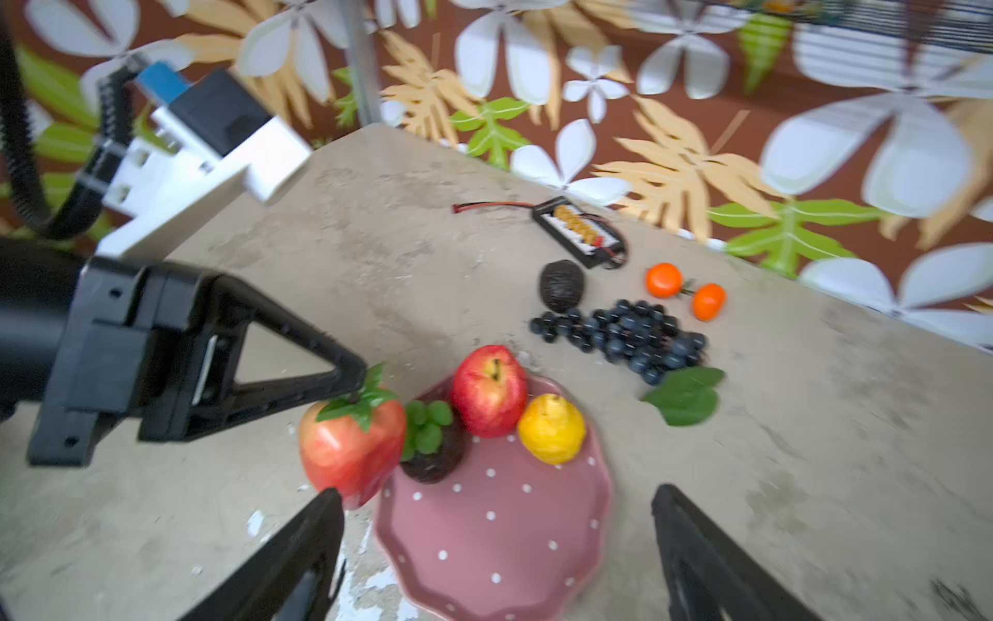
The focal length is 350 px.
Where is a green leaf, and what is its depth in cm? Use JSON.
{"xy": [763, 35], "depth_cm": 39.7}
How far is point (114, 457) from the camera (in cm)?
31.2
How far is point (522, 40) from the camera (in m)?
0.542
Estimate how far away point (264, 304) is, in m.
0.159
